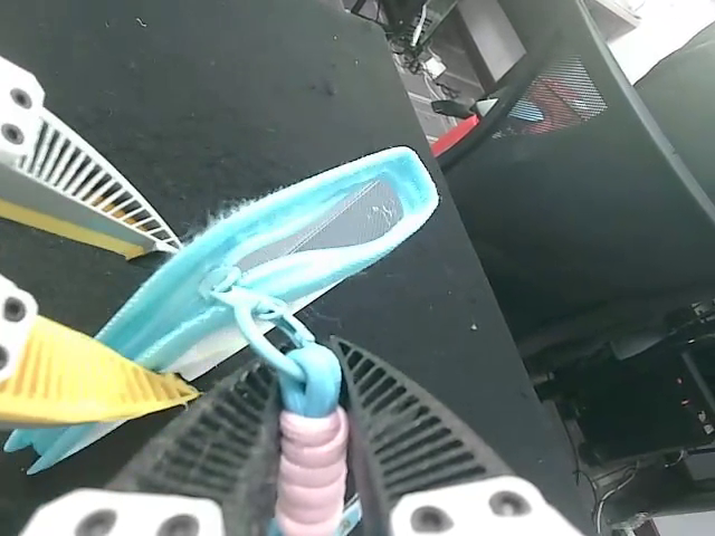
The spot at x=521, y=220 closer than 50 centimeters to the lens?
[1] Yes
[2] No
[2] No

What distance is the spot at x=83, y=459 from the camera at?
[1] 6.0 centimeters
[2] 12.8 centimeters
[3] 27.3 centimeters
[3] 27.3 centimeters

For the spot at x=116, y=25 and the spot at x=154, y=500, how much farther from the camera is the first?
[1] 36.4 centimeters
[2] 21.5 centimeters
[1] 36.4 centimeters

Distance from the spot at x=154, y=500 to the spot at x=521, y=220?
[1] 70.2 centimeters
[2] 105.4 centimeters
[1] 70.2 centimeters

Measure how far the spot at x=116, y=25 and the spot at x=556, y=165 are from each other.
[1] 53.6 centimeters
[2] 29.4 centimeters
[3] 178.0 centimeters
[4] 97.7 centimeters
[1] 53.6 centimeters

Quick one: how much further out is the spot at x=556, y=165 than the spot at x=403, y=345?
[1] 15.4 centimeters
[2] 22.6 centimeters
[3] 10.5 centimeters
[2] 22.6 centimeters

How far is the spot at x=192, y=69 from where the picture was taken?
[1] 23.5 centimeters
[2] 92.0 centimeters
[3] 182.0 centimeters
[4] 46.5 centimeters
[4] 46.5 centimeters

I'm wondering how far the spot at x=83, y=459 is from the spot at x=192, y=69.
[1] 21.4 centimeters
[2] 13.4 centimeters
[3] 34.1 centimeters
[3] 34.1 centimeters

